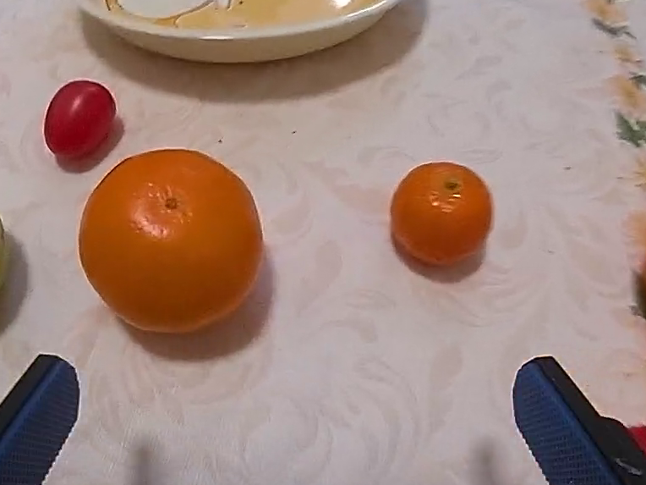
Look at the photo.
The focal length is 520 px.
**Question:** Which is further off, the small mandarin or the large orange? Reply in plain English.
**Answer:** The small mandarin, it's more distant.

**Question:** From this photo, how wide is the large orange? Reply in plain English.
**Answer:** About 0.057 m.

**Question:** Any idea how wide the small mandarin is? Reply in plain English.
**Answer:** Somewhere near 0.037 m.

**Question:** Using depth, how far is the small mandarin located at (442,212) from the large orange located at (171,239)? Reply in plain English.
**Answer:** approx 0.089 m

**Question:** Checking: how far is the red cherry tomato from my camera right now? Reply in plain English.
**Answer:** Roughly 0.197 m from the viewpoint.

